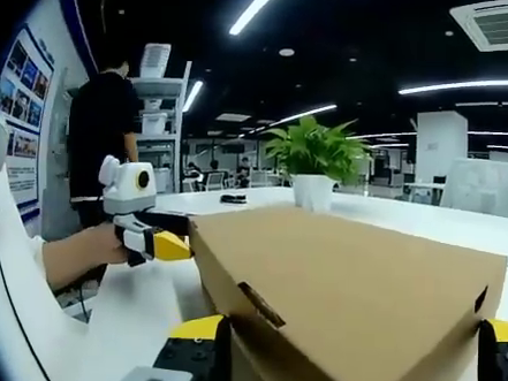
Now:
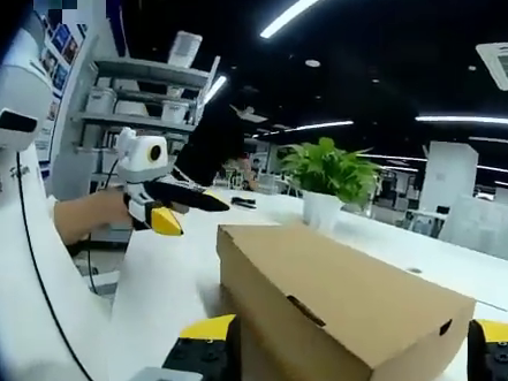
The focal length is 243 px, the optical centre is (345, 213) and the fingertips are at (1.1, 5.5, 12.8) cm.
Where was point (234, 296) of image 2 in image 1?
[215, 296]
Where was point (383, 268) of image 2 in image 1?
[392, 236]
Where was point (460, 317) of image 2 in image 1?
[496, 280]
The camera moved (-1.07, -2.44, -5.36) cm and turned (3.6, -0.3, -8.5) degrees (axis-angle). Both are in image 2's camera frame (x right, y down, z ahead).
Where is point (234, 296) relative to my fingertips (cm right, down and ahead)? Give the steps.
Same point in image 1: (215, 296)
Lens distortion: too large to triangulate
Estimated depth ≈ 26.4 cm
Right of the camera ≈ -13.7 cm
Down from the camera ≈ 10.2 cm
From the fingertips = (right, down, depth) − fingertips = (-13.7, 10.2, 26.4) − (1.1, 5.5, 12.8) = (-14.8, 4.7, 13.6) cm
Would the fingertips close on that exact spot? no
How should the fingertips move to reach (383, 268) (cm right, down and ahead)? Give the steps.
Same point in image 1: (392, 236)
Lens distortion: too large to triangulate
Estimated depth ≈ 25.9 cm
Right of the camera = (x − centre x) × depth / focal length = (383 − 345) × 25.9 / 243 = 4.1 cm
Down from the camera = (y − centre y) × depth / focal length = (268 − 213) × 25.9 / 243 = 5.9 cm
From the fingertips = (right, down, depth) − fingertips = (4.1, 5.9, 25.9) − (1.1, 5.5, 12.8) = (3.0, 0.4, 13.1) cm
Would the fingertips close on that exact spot? no
